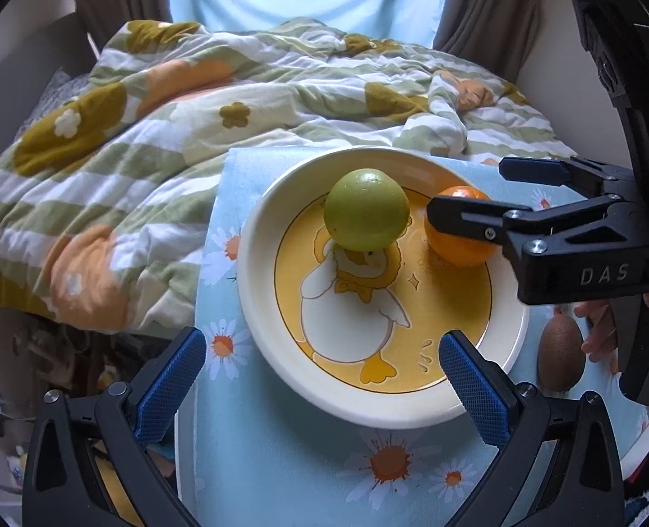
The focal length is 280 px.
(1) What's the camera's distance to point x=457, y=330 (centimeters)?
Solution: About 10.3 cm
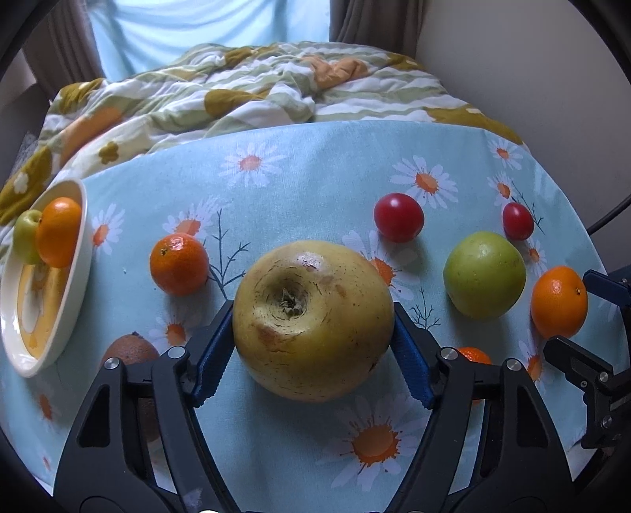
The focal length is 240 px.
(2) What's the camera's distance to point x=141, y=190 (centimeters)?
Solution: About 17.7 cm
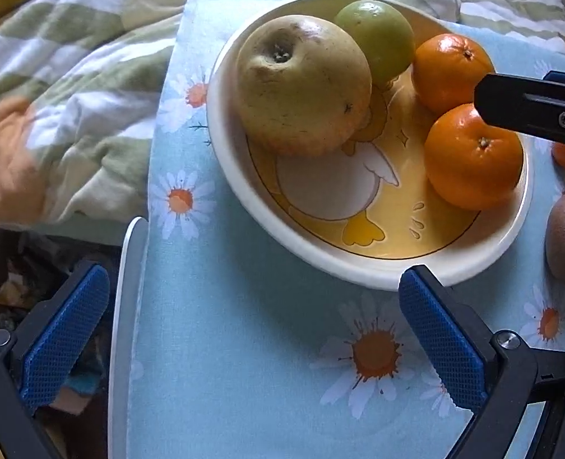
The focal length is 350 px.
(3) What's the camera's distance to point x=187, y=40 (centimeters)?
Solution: About 21.5 cm
